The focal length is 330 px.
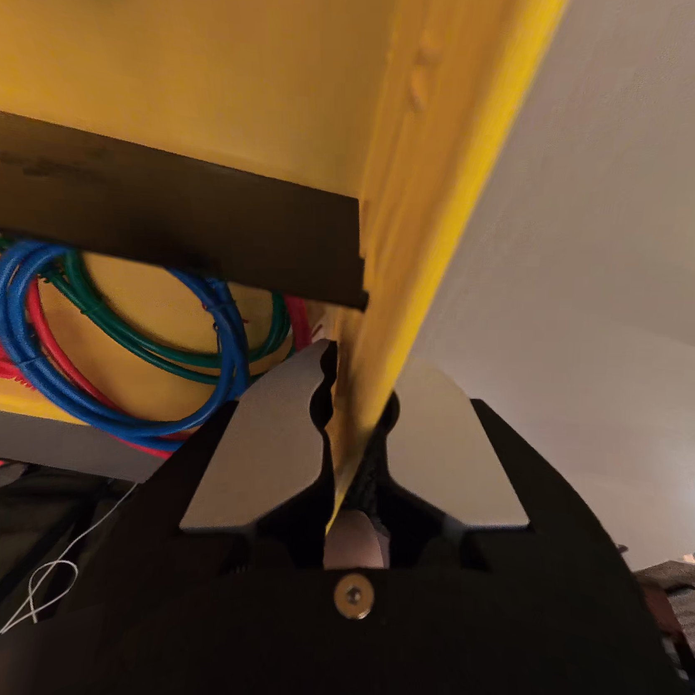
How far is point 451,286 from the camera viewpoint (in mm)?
172

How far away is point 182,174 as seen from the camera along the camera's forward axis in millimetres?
128

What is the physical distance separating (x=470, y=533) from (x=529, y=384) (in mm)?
177

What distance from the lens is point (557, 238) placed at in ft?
0.49

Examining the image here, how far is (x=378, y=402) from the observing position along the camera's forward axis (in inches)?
3.45

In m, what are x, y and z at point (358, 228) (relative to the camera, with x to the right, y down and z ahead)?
(0.004, -0.043, 0.125)

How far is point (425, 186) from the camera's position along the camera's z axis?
6.5 cm

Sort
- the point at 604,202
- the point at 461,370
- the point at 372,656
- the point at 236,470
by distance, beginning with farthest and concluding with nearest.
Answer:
the point at 461,370
the point at 604,202
the point at 236,470
the point at 372,656

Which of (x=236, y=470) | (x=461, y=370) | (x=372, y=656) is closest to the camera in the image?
(x=372, y=656)

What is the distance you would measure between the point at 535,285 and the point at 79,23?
206 mm

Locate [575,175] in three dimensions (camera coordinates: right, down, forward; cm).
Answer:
(9.0, -6.7, 13.1)

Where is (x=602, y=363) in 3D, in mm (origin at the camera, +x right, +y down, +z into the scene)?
(152, 10, 193)

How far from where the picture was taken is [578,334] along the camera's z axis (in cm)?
18.1

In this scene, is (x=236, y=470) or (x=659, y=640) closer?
(x=659, y=640)

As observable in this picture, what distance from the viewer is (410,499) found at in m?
0.07

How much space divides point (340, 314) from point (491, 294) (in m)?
0.08

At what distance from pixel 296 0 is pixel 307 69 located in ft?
0.06

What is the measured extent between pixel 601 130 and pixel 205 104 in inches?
5.78

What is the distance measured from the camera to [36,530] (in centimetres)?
39.2

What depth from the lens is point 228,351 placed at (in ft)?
0.54

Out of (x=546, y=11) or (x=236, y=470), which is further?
(x=236, y=470)

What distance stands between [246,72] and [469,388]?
194 millimetres
